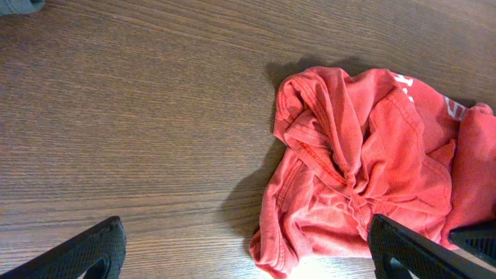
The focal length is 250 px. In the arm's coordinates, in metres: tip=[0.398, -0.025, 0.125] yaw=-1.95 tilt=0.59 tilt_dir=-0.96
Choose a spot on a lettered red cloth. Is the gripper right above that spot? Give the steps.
Lettered red cloth: at (374, 132)
Spot straight below the gripper: (194, 181)
Gap right in the image ≈ 0.174 m
Gap up in the image ≈ 0.047 m
Image right, in the arm's axes = (cos(yaw), sin(yaw)) = (cos(-1.95), sin(-1.95)) = (-0.370, -0.929)
Image up, in the arm's axes = (-sin(yaw), cos(yaw)) = (0.929, -0.370)
Move = gap right * image right + gap up * image up = 0.174 * (-0.370, -0.929) + 0.047 * (0.929, -0.370) = (-0.021, -0.179) m
Goal = tip + move = (0.398, -0.025) + (-0.021, -0.179) = (0.377, -0.204) m
Length of the move = sqrt((-0.021)^2 + (-0.179)^2) = 0.180 m
Lined up (within 0.02 m)? 0.180 >= 0.02, so no
